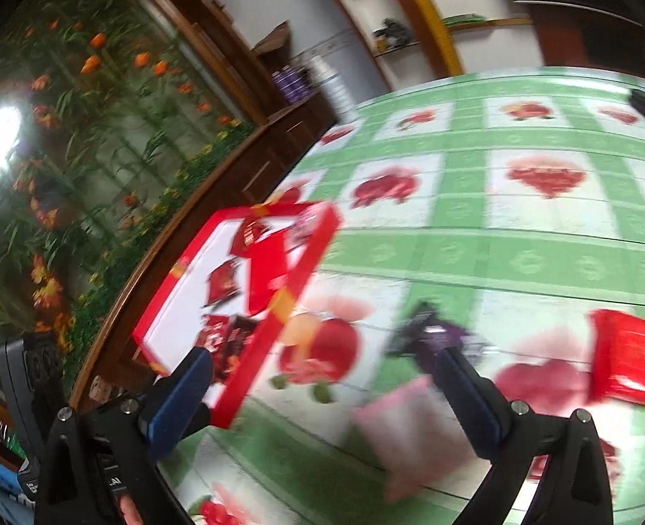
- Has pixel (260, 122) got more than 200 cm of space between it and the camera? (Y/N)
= N
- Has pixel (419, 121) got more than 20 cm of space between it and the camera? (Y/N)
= Y
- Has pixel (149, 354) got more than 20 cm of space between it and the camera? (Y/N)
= Y
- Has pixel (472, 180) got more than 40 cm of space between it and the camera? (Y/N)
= N
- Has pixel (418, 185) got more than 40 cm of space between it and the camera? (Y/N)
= N
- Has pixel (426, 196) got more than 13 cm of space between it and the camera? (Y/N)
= Y
